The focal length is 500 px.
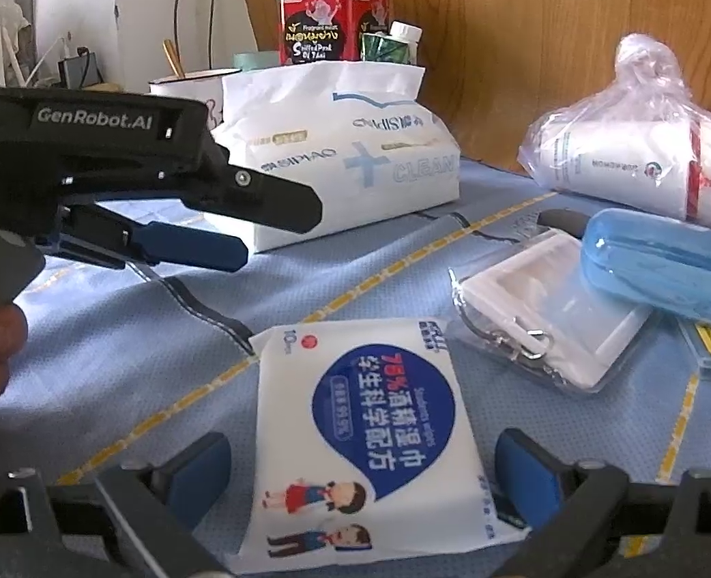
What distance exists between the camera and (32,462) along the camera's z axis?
0.153 meters

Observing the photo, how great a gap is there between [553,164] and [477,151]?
0.523 feet

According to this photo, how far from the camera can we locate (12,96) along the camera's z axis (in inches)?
4.37

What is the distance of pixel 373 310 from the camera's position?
0.233 m

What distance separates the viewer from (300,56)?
0.474 metres

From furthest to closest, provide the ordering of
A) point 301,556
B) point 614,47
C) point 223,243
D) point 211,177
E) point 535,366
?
1. point 614,47
2. point 223,243
3. point 535,366
4. point 211,177
5. point 301,556

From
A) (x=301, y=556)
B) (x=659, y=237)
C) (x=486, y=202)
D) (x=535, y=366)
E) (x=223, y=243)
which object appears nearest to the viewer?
(x=301, y=556)

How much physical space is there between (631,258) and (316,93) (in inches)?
8.21

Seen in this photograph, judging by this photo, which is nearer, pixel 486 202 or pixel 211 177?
pixel 211 177

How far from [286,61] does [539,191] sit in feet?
0.938

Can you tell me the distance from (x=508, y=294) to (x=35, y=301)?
251 mm

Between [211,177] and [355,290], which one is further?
[355,290]

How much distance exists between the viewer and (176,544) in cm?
6.2

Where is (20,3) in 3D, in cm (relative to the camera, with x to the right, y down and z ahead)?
(-71.2, -62.1, 77.6)

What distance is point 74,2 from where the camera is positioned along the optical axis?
2.232 feet

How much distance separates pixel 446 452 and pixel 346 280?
144 mm

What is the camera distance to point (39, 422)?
17.1cm

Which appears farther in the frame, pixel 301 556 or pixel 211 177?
pixel 211 177

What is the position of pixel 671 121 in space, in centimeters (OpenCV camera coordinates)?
(24.2, -13.3, 32.1)

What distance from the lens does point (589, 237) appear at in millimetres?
225

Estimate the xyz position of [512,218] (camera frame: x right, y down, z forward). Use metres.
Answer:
(0.108, -0.050, 0.336)

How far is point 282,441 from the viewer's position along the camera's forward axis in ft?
0.429

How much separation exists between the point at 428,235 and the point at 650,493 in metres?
0.241
